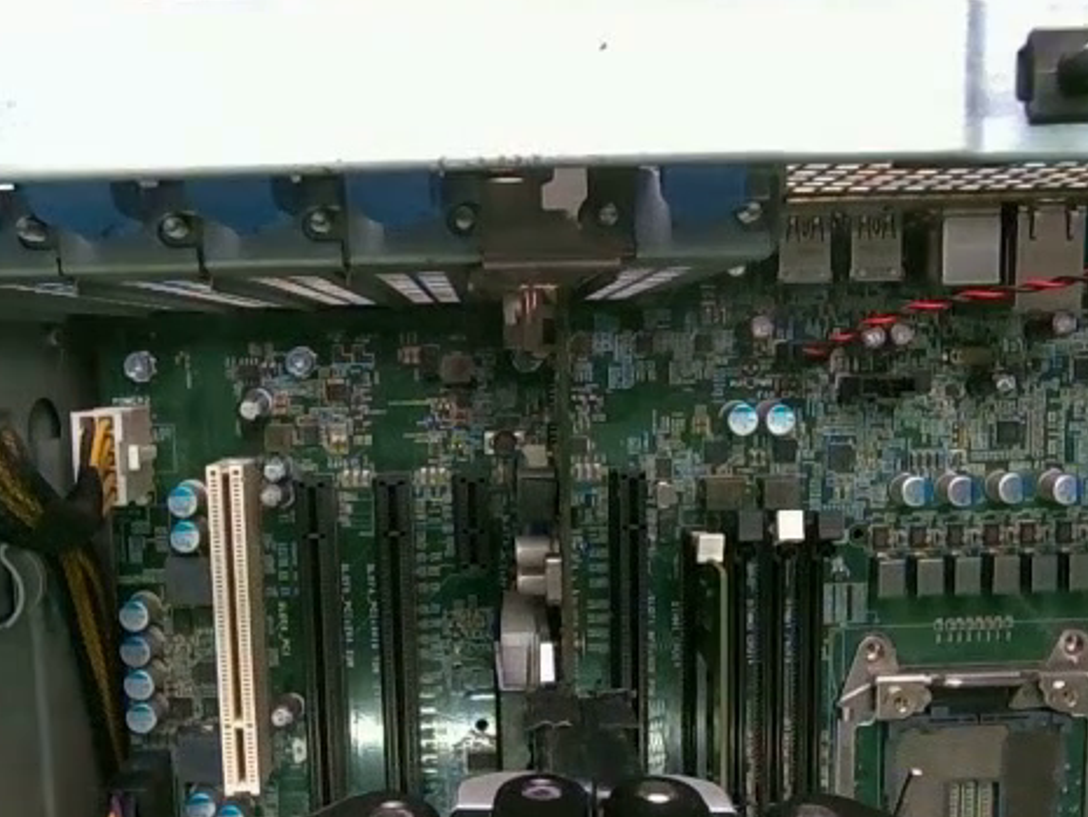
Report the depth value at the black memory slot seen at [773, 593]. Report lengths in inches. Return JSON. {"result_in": 9.7}
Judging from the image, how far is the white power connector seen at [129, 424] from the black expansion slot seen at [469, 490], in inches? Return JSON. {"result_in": 3.3}
